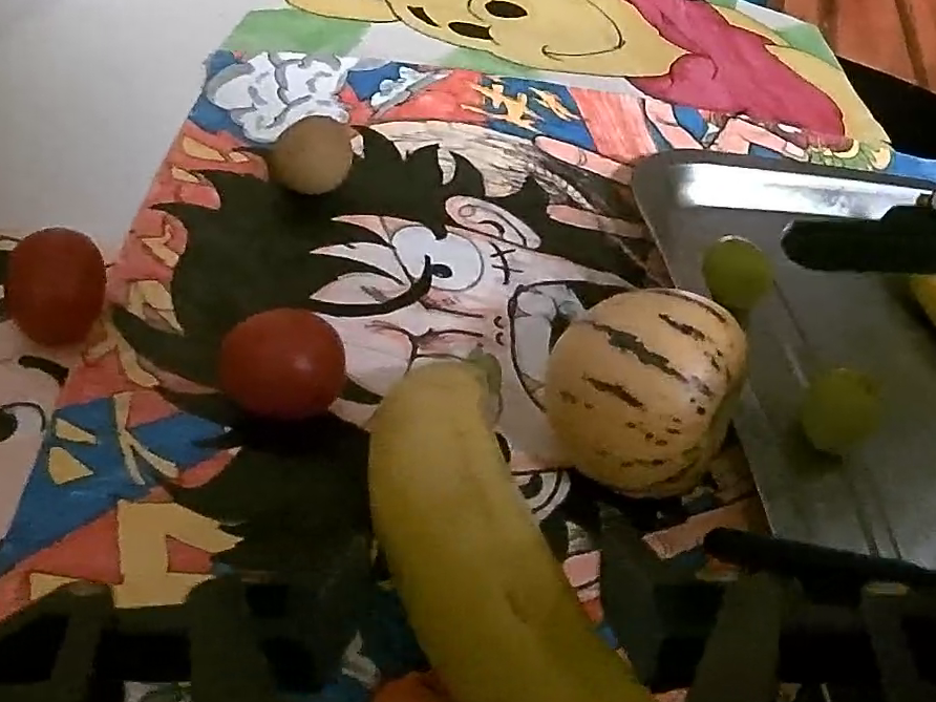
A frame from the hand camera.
Which side border of the image, left or right, has more space between it and the reddish fruit at x=280, y=358? -> right
Rotate the picture 270 degrees clockwise. Does the yellow banana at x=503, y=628 end up below or above the reddish fruit at x=280, y=358? -> above
Rotating the picture 90 degrees counterclockwise, which would sit farther right, the yellow banana or the reddish fruit at x=280, y=358? -> the yellow banana
